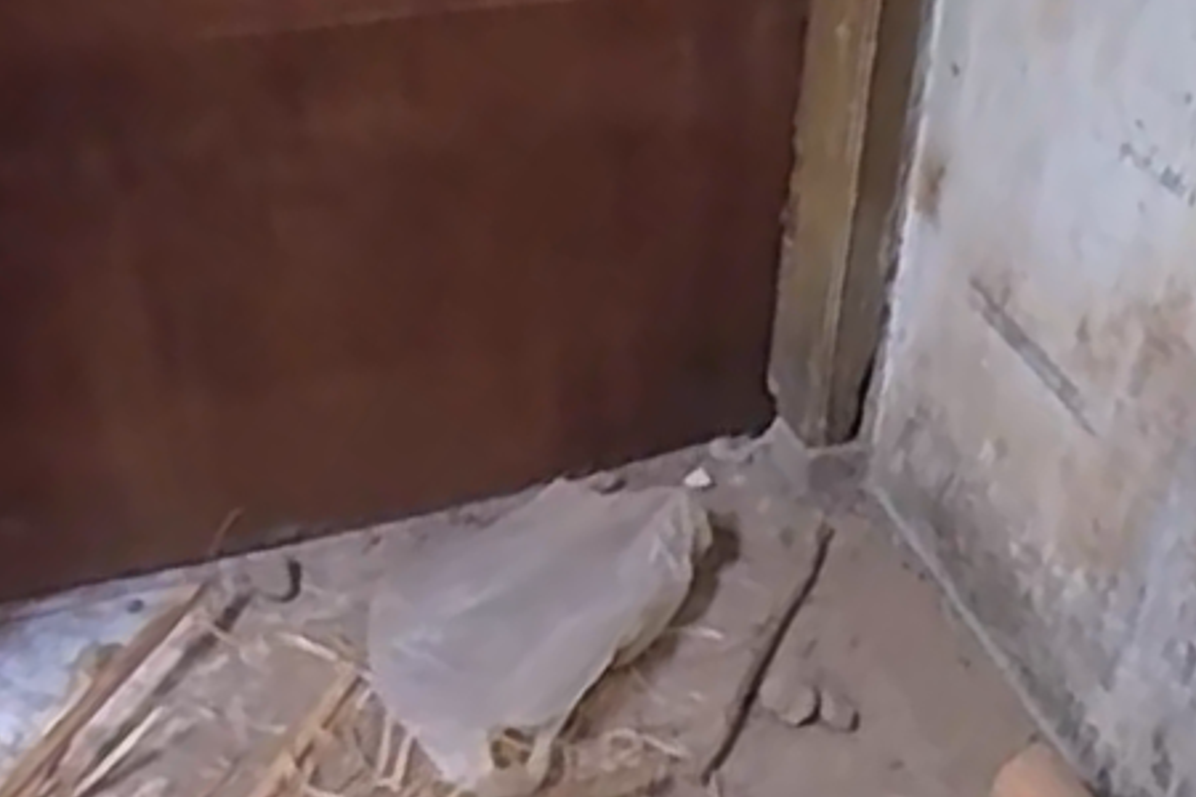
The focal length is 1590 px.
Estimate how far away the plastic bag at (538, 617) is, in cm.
135.6
